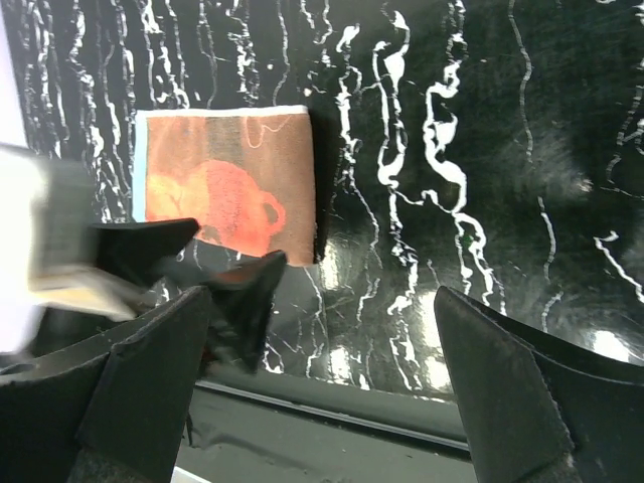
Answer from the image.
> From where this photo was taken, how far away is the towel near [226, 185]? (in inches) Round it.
Roughly 15 in
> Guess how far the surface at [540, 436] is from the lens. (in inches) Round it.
Roughly 3 in
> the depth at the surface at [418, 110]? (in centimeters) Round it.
Roughly 28 cm
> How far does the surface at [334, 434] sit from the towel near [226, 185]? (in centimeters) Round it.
Roughly 25 cm
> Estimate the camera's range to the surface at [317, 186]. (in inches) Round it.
Roughly 13 in
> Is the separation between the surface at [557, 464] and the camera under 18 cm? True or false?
True
